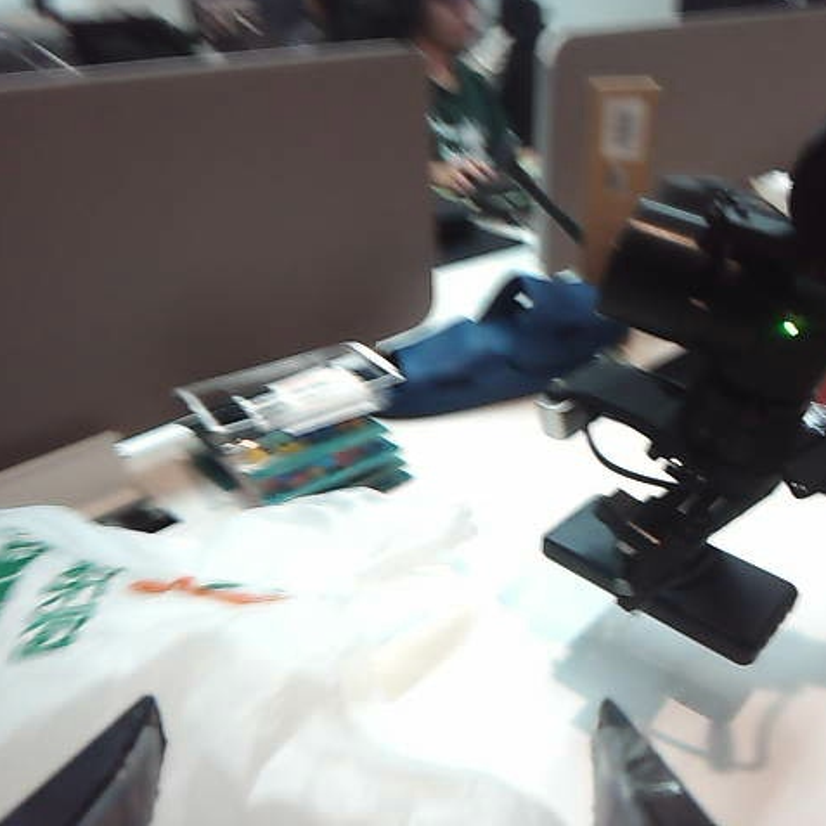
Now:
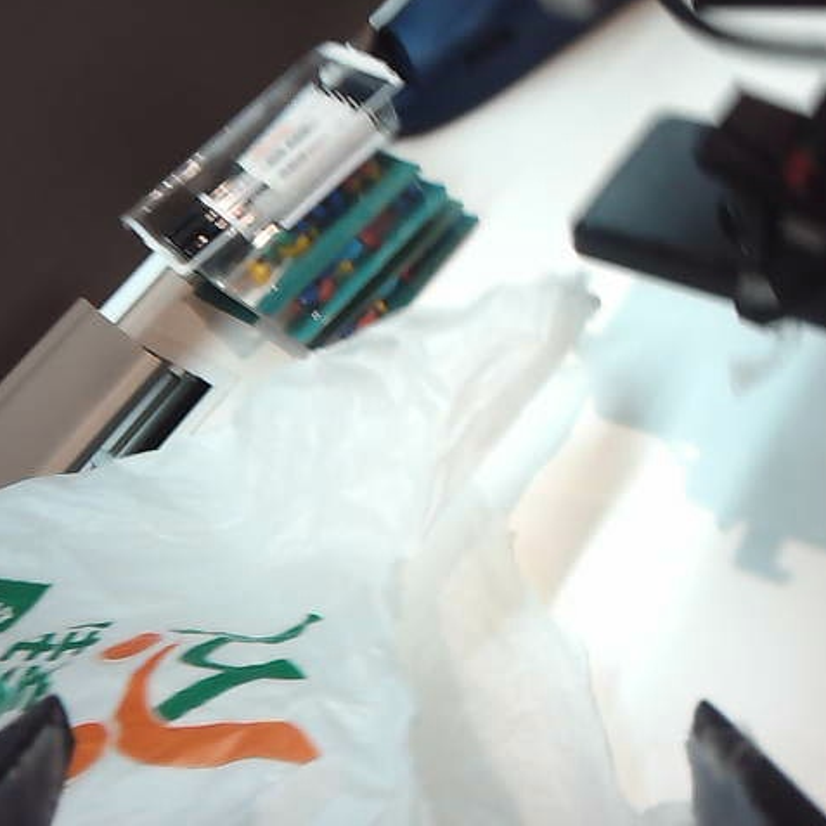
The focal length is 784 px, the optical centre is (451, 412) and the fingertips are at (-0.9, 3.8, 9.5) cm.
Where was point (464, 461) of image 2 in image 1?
[372, 581]
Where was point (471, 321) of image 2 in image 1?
[401, 507]
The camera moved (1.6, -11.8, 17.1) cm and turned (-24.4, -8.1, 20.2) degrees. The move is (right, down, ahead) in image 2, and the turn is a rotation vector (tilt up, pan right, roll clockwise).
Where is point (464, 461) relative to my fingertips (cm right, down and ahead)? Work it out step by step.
Same point in image 1: (372, 581)
Lens distortion: small
Without the rotation = (372, 581) rotated by (24.4, 8.1, -20.2) degrees = (486, 246)
Disparity in y = 246 - 461 = -215 px
Pixels from centre = 246 - 412 = -166 px
Depth = (focal length * move down - pixels from centre * move ahead) / disparity = (784 * (-11.8) - (-166) * 17.1) / (-215) = (-9251.2 - (-2838.6)) / (-215) = -6412.6 / (-215) = 29.8 cm
Right of the camera = (x - centre x) * depth / focal length = (464 - 451) * 29.8 / 784 = 0.5 cm
Down from the camera = (y - centre y) * depth / focal length = (461 - 412) * 29.8 / 784 = 1.9 cm
From the fingertips = (right, down, depth) - fingertips = (0.5, 1.9, 29.8) - (-0.9, 3.8, 9.5) = (1.4, -1.9, 20.3) cm
Between the fingers? no
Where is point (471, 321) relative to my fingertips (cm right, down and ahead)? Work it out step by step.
Same point in image 1: (401, 507)
Lens distortion: small
Without the rotation = (401, 507) rotated by (24.4, 8.1, -20.2) degrees = (488, 163)
Disparity in y = 163 - 321 = -158 px
Pixels from centre = 163 - 412 = -249 px
Depth = (focal length * move down - pixels from centre * move ahead) / disparity = (784 * (-11.8) - (-249) * 17.1) / (-158) = (-9251.2 - (-4257.9)) / (-158) = -4993.3 / (-158) = 31.6 cm
Right of the camera = (x - centre x) * depth / focal length = (471 - 451) * 31.6 / 784 = 0.8 cm
Down from the camera = (y - centre y) * depth / focal length = (321 - 412) * 31.6 / 784 = -3.7 cm
From the fingertips = (right, down, depth) - fingertips = (0.8, -3.7, 31.6) - (-0.9, 3.8, 9.5) = (1.7, -7.5, 22.1) cm
Between the fingers? no
